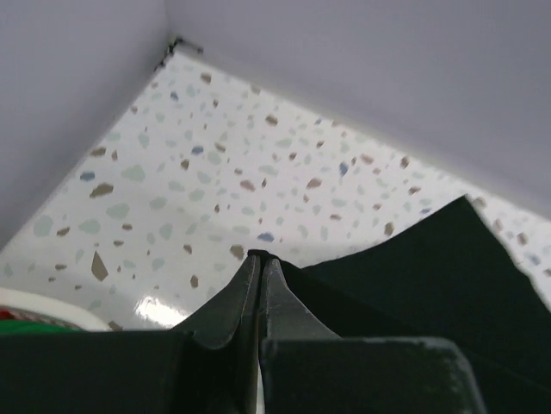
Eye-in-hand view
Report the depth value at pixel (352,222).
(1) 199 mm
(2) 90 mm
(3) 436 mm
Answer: (3) 436 mm
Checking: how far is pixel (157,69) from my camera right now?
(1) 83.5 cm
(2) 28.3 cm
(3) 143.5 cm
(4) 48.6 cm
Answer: (4) 48.6 cm
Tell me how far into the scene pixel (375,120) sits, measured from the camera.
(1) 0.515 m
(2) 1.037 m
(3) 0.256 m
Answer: (1) 0.515 m
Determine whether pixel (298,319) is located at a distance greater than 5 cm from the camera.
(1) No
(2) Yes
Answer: (2) Yes
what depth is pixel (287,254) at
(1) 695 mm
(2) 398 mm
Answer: (2) 398 mm
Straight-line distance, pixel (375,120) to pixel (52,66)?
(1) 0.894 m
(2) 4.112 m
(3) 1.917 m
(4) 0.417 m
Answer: (4) 0.417 m
